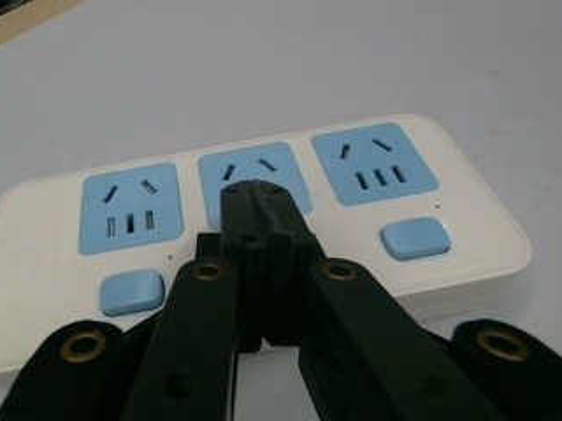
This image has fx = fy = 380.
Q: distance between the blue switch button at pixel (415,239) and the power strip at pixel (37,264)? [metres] Going straight from the blue switch button to the power strip covers 0.116 m.
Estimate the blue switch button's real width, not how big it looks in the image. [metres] The breadth of the blue switch button is about 0.011 m.
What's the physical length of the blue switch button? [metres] The estimate for the length of the blue switch button is 0.019 m.
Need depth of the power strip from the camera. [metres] The power strip appears at a camera distance of 0.120 m.
